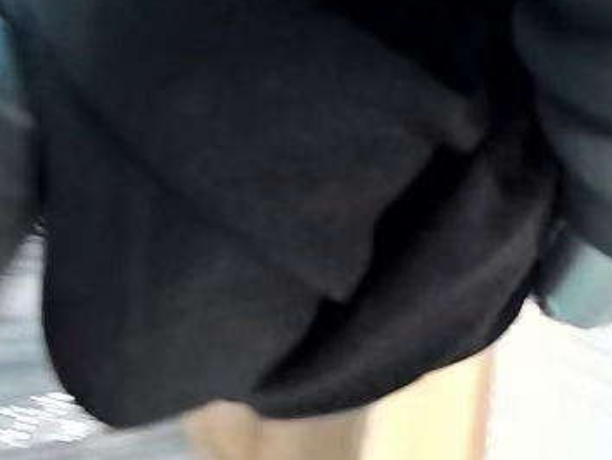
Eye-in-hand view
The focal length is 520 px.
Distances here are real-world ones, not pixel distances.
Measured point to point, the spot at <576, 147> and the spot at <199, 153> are 4.9 cm apart.
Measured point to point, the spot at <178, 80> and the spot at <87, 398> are 4.8 cm apart.
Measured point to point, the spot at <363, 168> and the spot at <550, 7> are 3.1 cm apart.
